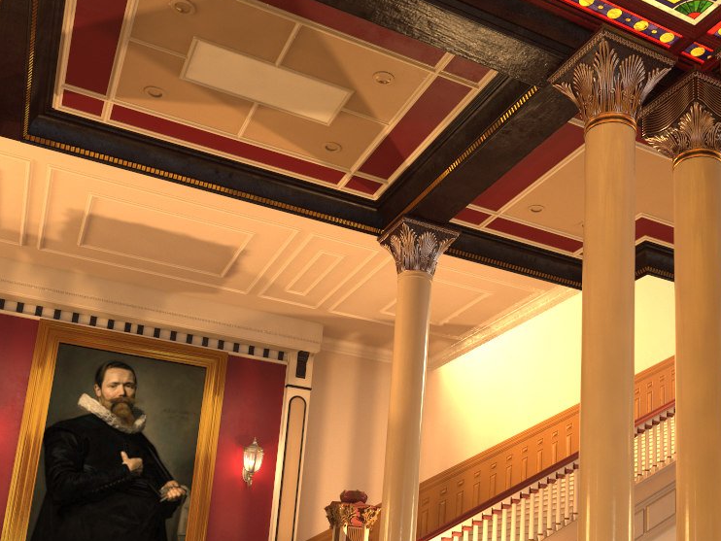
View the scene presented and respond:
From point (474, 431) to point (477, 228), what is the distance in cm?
578

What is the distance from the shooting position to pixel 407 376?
827 cm

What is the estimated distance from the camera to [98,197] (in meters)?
9.94

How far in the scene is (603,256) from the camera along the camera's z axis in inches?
219

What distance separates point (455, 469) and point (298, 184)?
22.4ft

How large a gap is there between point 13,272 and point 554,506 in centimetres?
821

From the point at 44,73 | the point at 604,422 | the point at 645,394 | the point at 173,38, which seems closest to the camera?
the point at 604,422

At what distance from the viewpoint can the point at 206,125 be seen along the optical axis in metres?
8.18

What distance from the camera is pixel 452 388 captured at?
14351 millimetres

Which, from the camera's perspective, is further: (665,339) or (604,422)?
(665,339)

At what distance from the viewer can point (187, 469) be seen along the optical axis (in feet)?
39.3

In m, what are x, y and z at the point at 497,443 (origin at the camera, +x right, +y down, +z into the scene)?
(2.41, 2.97, 14.33)

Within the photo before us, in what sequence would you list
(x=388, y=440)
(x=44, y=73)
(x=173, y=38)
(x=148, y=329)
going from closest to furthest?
(x=173, y=38), (x=44, y=73), (x=388, y=440), (x=148, y=329)

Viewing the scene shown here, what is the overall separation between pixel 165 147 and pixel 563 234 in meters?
4.21

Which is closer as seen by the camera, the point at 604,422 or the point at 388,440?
the point at 604,422

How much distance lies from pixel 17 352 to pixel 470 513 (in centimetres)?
647

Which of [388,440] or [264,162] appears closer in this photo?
[388,440]

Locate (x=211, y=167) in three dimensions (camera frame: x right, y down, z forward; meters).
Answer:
(-1.43, -0.96, 8.68)

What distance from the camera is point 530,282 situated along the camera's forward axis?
11038 mm

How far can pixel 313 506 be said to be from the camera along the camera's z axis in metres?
12.7

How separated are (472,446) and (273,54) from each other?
8.77 metres

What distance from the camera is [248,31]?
6.93m

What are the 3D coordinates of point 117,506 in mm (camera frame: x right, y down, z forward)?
(-3254, 3185, 11474)
